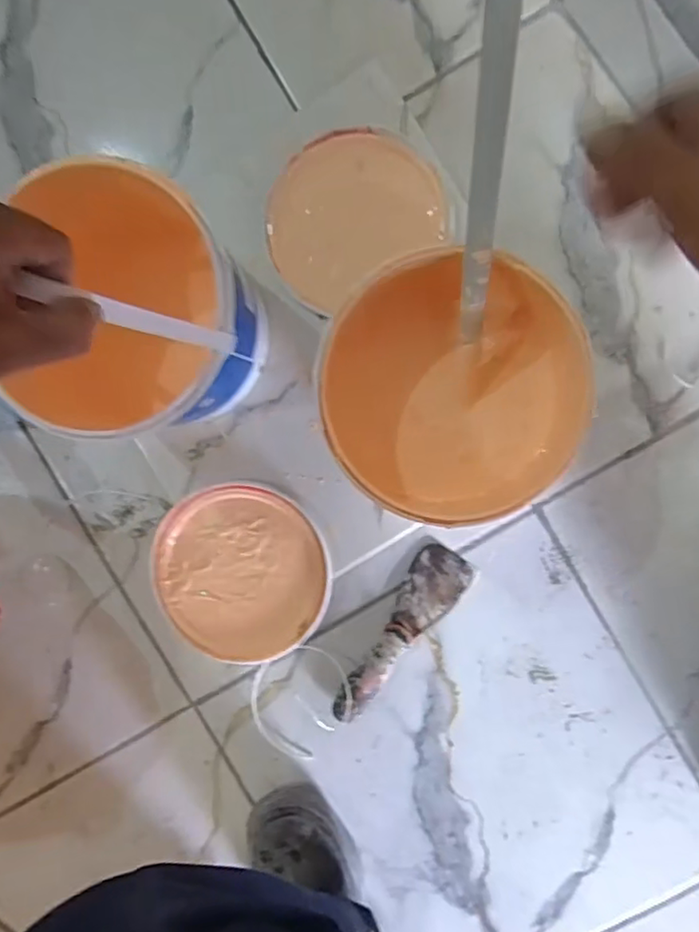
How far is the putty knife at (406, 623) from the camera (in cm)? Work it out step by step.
Edges: (452, 550), (349, 722)
Physical size parallel to the image plane ≈ 19.8 cm
Size in pixels = √((452 − 349)² + (722 − 550)²) = 200 px
Focal length ≈ 610 px
Depth = focal length × physical size ÷ size in pixels = 610 × 19.8 ÷ 200 = 60.4 cm
